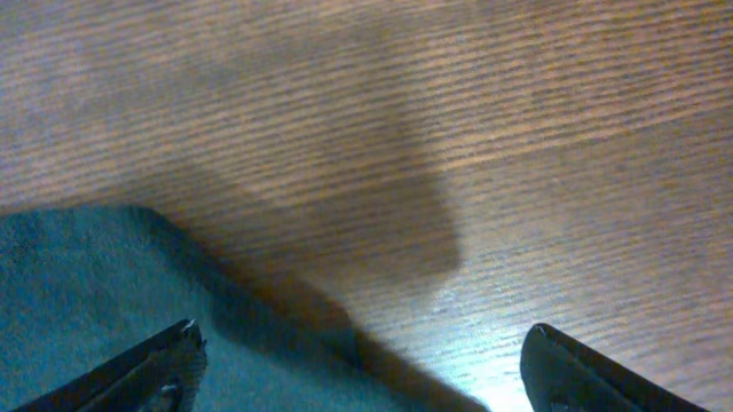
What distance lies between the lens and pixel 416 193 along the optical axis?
12.3 centimetres

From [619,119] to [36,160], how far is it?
0.634 ft

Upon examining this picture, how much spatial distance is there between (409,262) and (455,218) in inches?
0.84

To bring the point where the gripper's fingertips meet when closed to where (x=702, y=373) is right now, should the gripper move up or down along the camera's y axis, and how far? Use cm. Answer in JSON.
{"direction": "down", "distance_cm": 2.4}

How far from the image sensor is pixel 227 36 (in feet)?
0.394

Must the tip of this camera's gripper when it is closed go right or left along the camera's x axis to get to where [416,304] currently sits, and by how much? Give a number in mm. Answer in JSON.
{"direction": "right", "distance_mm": 18}

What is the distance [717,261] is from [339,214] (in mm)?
131

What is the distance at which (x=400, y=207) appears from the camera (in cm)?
12.3

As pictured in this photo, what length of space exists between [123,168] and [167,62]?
0.123 ft

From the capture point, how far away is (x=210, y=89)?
12.0 centimetres

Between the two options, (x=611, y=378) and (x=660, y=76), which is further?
(x=660, y=76)

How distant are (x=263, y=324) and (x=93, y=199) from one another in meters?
0.069

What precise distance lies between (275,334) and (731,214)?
16.1 centimetres

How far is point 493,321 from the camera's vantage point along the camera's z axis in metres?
0.125

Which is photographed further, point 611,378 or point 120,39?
point 120,39

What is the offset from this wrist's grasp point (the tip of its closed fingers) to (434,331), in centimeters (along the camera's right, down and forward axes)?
(2.4, 0.8, 2.9)

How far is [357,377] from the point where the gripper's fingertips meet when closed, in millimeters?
36

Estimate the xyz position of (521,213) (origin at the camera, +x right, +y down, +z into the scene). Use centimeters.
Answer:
(5.3, 0.3, 12.5)

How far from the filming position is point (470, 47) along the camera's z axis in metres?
0.123

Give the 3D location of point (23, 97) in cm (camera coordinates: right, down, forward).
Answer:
(-10.9, -3.4, 11.8)

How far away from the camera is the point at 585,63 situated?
12.4 cm

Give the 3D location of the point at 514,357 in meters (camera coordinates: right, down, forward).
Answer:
(0.051, 0.052, 0.125)

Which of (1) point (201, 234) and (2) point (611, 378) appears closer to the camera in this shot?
(2) point (611, 378)

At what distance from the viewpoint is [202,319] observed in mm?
121

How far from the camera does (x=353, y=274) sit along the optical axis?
0.123 meters
